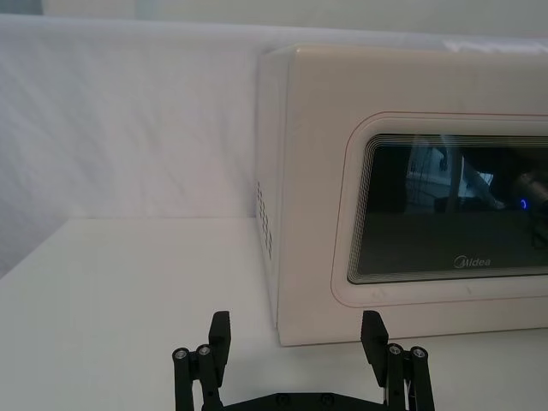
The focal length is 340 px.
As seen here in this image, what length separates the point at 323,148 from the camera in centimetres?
22.3

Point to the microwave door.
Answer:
(445, 215)

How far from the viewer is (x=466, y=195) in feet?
0.857

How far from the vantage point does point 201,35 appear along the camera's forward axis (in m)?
0.458

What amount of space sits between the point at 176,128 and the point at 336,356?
1.252ft

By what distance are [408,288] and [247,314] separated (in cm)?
16.4

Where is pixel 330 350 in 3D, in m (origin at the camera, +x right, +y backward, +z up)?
(0.049, -0.307, -0.131)

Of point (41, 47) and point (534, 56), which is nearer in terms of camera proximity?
point (534, 56)

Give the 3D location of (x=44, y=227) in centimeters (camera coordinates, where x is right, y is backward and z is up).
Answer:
(-37.7, -54.6, -3.5)

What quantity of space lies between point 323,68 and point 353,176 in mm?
76

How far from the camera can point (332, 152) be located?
226 millimetres

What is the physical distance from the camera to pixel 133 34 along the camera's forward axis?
0.450m

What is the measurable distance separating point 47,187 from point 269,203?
0.390 meters

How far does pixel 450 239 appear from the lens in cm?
27.5

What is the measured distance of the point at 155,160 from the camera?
0.523 meters

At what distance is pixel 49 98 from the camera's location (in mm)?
471

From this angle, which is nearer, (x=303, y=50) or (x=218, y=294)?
(x=303, y=50)

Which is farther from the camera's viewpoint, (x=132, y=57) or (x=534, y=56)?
(x=132, y=57)
